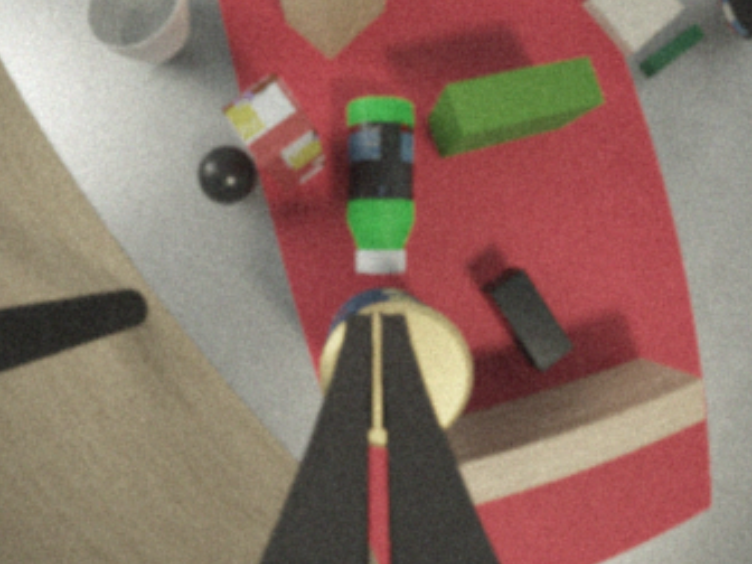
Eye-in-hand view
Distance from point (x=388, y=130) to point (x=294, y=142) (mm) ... 83
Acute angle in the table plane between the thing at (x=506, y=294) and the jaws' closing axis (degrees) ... 56
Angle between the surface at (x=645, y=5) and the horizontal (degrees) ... 0
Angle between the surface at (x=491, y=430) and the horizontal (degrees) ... 90
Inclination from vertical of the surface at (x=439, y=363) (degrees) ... 90
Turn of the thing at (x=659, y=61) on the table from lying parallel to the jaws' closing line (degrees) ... 34
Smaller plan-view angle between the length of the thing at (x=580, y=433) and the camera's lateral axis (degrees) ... 13
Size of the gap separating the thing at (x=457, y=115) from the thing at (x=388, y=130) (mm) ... 13
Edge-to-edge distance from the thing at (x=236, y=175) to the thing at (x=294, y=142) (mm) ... 5
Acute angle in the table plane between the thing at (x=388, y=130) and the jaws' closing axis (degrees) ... 89
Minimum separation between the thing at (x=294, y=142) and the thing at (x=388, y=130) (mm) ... 15
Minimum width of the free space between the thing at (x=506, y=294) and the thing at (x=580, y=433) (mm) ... 24
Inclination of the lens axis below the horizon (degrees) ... 86
